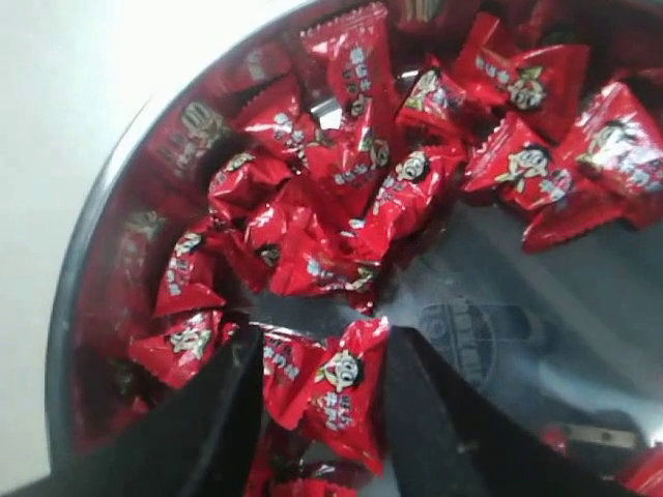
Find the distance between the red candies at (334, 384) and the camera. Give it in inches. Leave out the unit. 6.0
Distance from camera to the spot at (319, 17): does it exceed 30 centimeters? no
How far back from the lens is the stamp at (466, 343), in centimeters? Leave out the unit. 16.0
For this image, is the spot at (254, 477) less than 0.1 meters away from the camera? no
